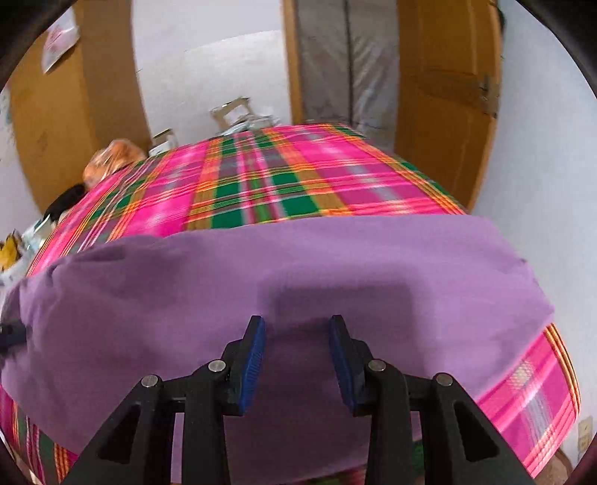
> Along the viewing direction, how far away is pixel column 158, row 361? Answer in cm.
approx. 10.5 cm
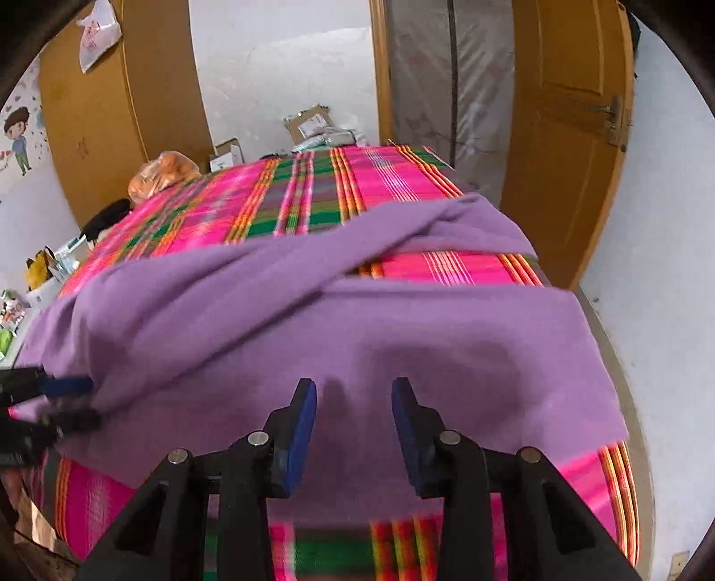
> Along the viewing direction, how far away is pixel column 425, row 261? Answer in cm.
approx. 23.1 cm
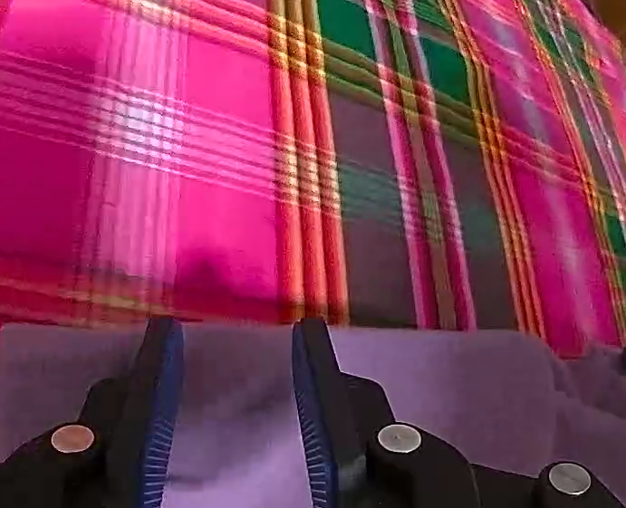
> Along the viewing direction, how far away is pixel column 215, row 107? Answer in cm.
approx. 20.2 cm
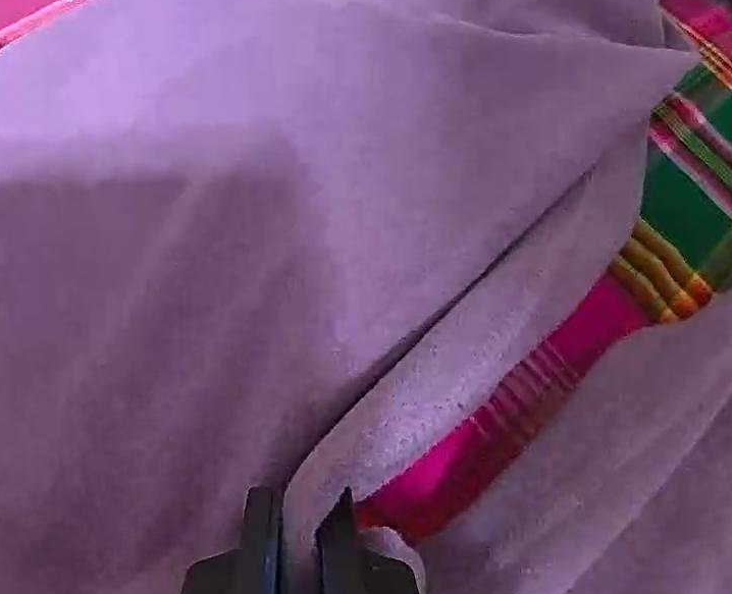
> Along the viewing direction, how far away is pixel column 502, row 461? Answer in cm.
approx. 14.6 cm
